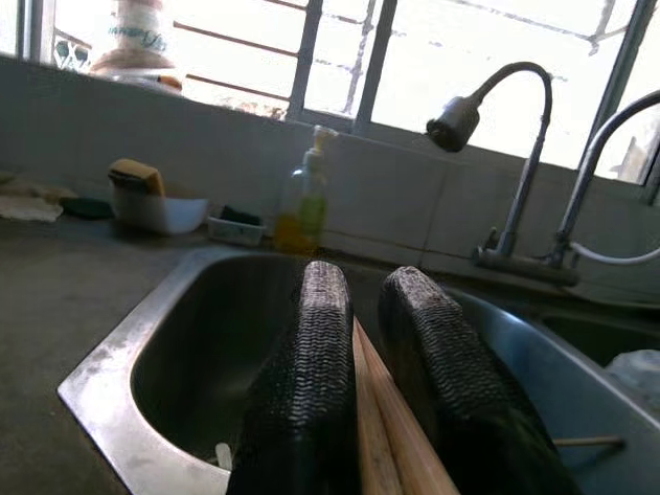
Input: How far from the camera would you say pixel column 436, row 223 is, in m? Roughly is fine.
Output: I'd estimate 0.72 meters.
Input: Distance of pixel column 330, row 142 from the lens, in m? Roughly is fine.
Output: Approximately 0.63 meters.
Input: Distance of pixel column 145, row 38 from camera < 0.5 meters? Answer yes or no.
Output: no
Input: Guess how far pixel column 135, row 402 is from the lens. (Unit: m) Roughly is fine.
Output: Its depth is about 0.24 meters.
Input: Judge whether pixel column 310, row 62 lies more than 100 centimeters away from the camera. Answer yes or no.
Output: no
